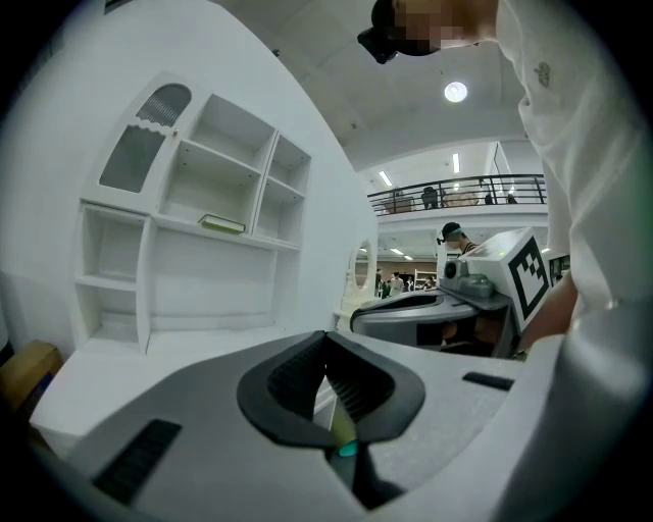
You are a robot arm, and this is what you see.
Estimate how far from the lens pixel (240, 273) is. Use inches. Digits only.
32.2
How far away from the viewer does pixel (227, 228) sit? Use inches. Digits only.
21.1
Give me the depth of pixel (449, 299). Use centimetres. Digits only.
11.5
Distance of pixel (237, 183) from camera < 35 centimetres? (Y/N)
N
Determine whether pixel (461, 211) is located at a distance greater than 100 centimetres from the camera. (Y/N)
Y
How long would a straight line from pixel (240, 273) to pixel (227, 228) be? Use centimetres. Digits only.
36.2
